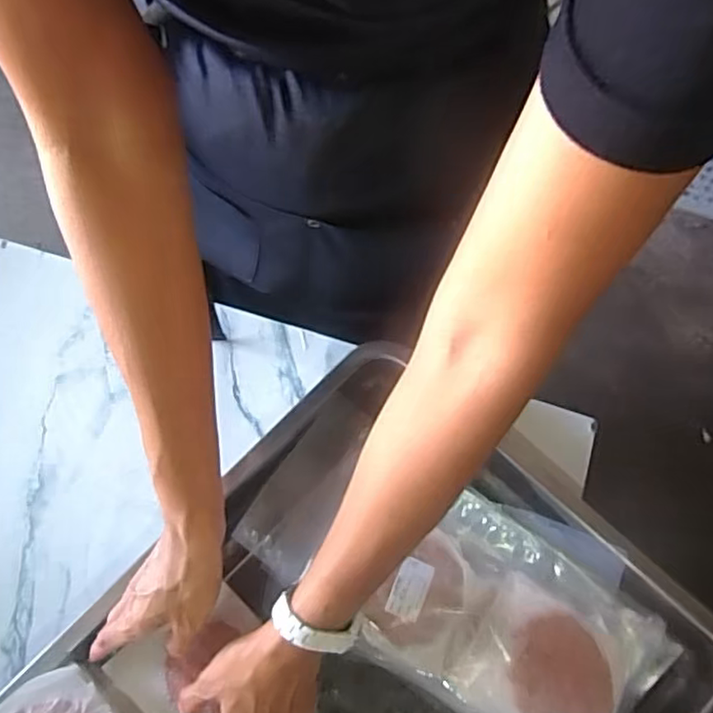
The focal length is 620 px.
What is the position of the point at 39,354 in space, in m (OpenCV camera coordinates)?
(-0.287, 0.001, 0.546)

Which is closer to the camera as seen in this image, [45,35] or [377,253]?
[45,35]

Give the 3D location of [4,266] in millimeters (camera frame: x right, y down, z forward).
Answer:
(-326, -79, 569)

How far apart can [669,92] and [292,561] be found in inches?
15.42

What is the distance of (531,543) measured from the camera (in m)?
0.494

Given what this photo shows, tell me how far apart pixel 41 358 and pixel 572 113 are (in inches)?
19.23

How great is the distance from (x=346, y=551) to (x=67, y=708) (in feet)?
0.834

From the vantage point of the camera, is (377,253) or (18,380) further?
(18,380)

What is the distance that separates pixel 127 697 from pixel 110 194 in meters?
0.355

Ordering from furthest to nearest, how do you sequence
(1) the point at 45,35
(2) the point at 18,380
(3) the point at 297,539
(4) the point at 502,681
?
(2) the point at 18,380 → (3) the point at 297,539 → (4) the point at 502,681 → (1) the point at 45,35

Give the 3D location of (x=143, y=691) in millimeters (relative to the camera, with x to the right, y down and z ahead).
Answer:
(-161, 252, 422)

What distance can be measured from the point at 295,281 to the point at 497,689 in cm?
36.2

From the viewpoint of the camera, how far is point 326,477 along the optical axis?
503 mm

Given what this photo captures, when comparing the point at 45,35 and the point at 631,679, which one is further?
the point at 631,679

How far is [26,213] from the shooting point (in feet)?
4.939

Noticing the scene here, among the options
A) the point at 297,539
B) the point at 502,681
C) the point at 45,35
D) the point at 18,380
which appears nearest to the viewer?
the point at 45,35

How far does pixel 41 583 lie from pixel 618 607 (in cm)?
46.3

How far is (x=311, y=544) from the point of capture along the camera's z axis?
0.483 m

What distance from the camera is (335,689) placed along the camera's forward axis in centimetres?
45.2

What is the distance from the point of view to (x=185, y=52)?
15.01 inches

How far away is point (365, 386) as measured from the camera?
0.530 meters

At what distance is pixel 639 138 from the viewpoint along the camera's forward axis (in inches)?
8.21

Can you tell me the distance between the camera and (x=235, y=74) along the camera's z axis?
37.7cm
